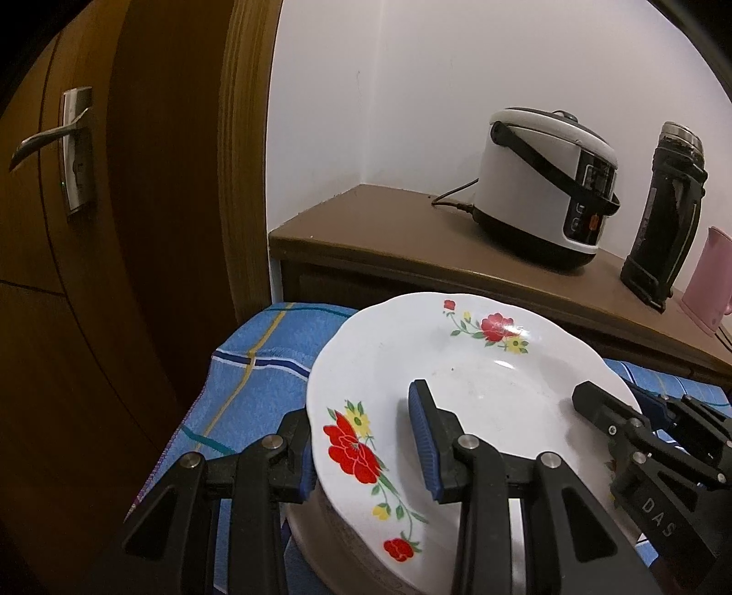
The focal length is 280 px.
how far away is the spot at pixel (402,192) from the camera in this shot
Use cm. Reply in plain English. Relative to the camera, the spot at pixel (402,192) sits at a depth of 57.8 cm.
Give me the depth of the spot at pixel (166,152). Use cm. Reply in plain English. The spot at pixel (166,152) lies at roughly 17.6 cm from the camera.
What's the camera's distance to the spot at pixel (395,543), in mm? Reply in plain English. From the lens, the spot at pixel (395,543) is about 59 mm away.
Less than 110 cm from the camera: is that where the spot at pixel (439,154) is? Yes
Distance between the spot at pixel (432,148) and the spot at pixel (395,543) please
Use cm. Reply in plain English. The straight-line distance between the spot at pixel (432,148) and the spot at pixel (395,543) is 66.0 cm.
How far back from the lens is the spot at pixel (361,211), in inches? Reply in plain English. The spot at pixel (361,211) is at a depth of 16.0 in.
